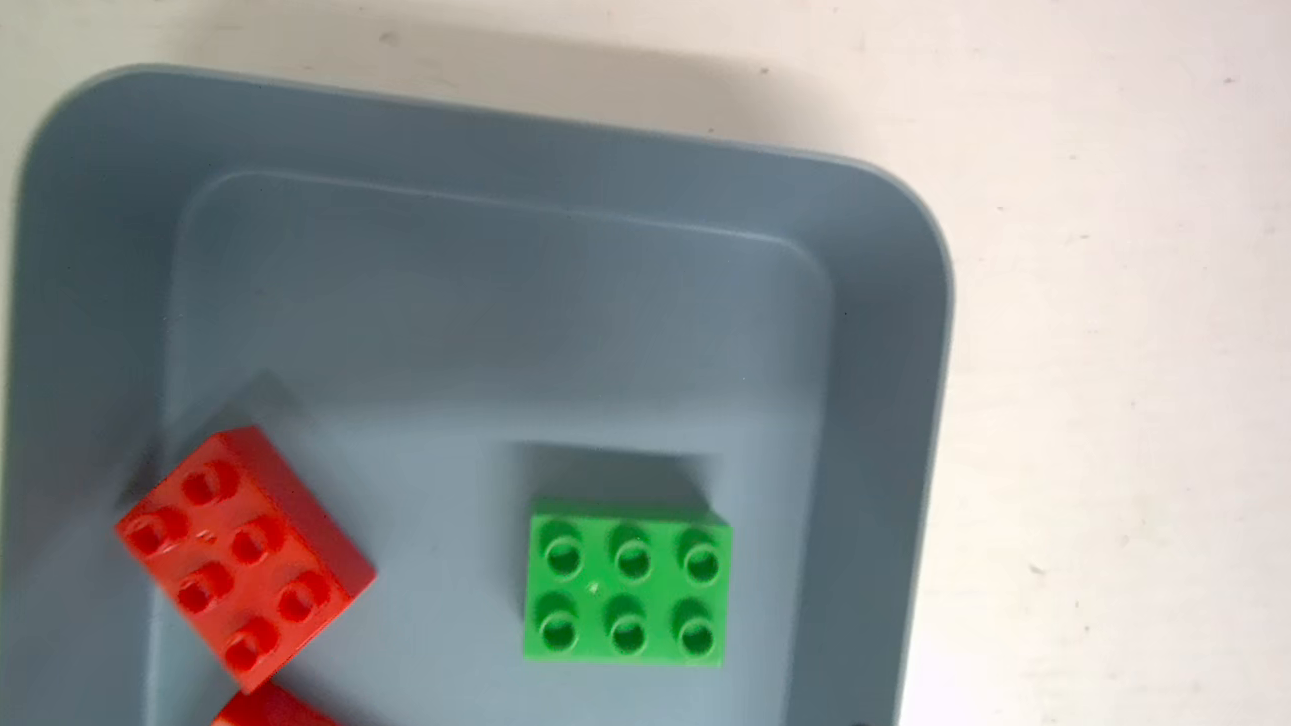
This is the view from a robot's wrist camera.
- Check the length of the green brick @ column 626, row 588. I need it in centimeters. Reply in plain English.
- It's about 4.8 cm long.
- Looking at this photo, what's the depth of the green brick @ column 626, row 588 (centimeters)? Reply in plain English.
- About 15.9 cm.
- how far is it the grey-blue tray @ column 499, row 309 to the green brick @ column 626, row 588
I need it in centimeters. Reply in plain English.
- Estimated: 7.2 cm.
